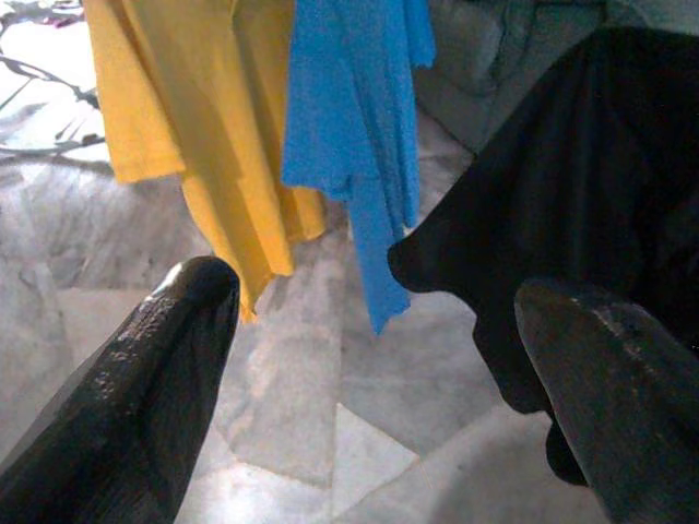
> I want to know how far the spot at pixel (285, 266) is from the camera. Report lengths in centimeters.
81.5 cm
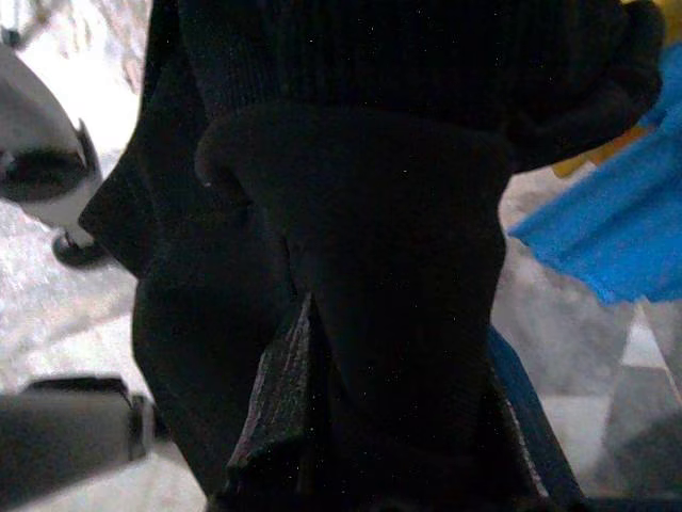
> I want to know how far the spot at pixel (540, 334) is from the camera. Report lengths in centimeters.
81.0 cm
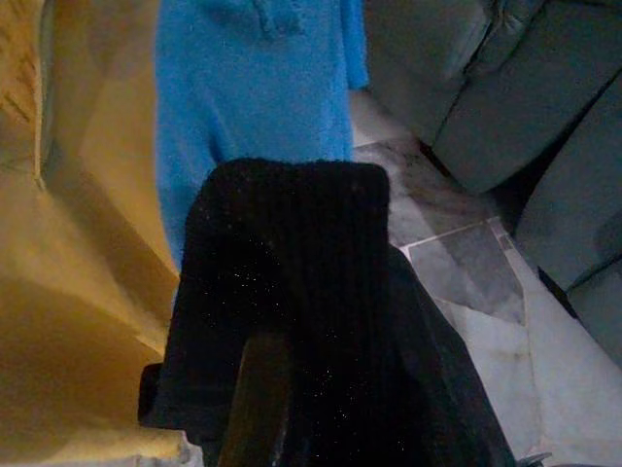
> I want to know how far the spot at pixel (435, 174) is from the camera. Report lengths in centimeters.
95.0 cm
